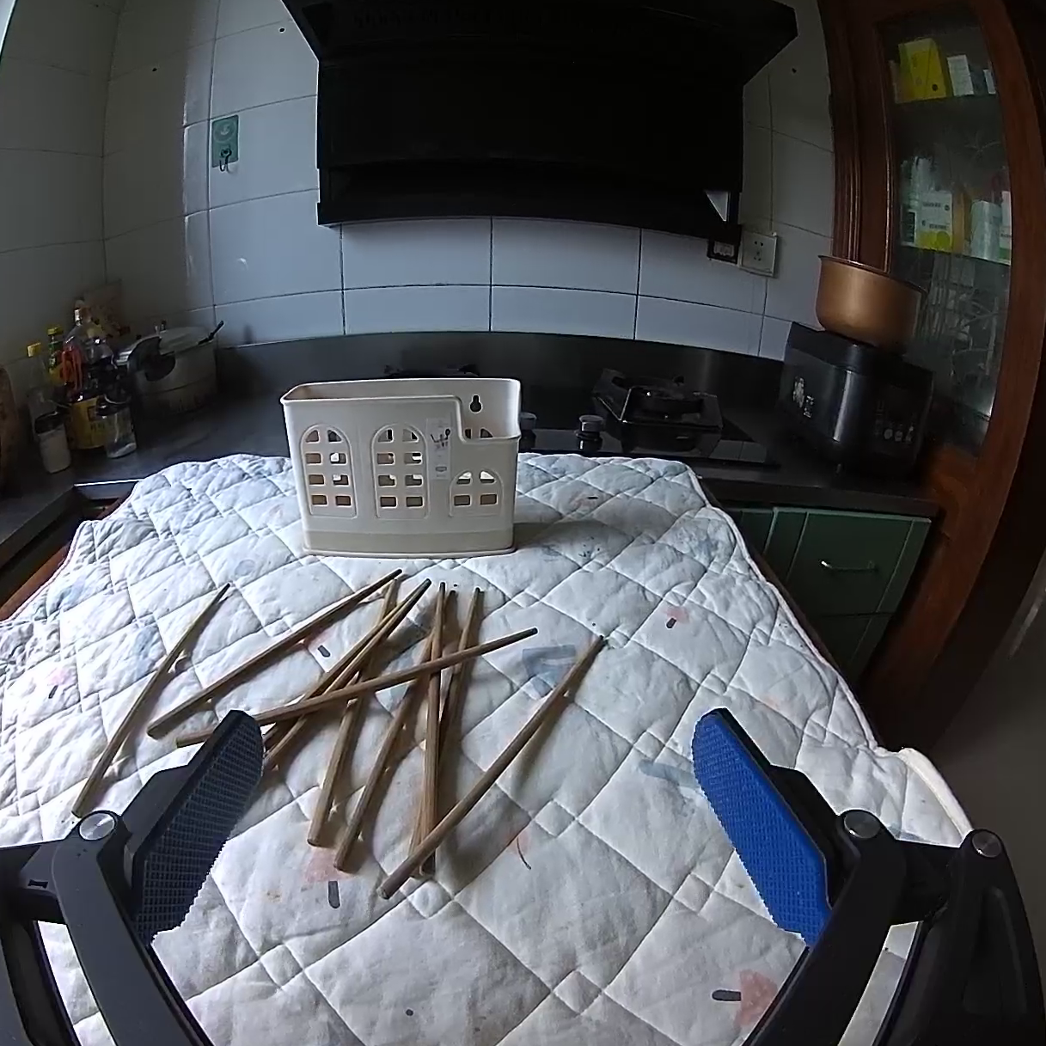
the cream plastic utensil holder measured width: 19.0 cm
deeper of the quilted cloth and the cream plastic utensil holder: the cream plastic utensil holder
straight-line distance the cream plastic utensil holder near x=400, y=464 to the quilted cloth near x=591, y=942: 36.1 cm
